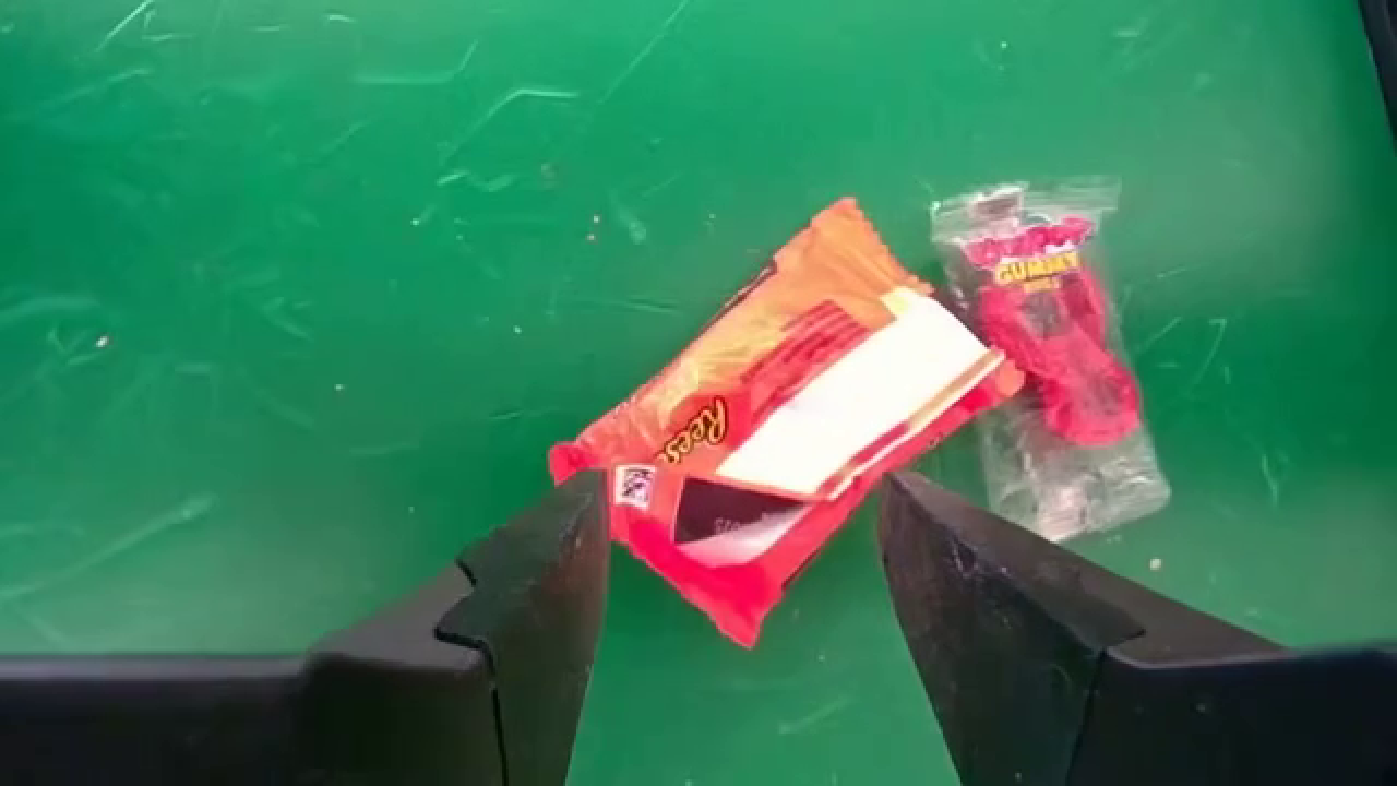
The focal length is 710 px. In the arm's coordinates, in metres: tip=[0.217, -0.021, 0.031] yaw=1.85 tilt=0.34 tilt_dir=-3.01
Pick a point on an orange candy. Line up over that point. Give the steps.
Orange candy: at (786, 415)
Going straight down, the gripper lands at: (744, 485)
Error right in the image ~ 0.008 m
Error up in the image ~ 0.013 m
Image right, in the arm's axes = (cos(yaw), sin(yaw)) = (cos(1.85), sin(1.85)) = (-0.276, 0.961)
Image up, in the arm's axes = (-sin(yaw), cos(yaw)) = (-0.961, -0.276)
Move = error right * image right + error up * image up = 0.008 * (-0.276, 0.961) + 0.013 * (-0.961, -0.276) = (-0.015, 0.004) m
New position = tip + move = (0.217, -0.021) + (-0.015, 0.004) = (0.202, -0.017) m
Length of the move = sqrt((-0.015)**2 + 0.004**2) = 0.016 m
Lined up already (within 0.02 m)? 0.016 < 0.02, so yes
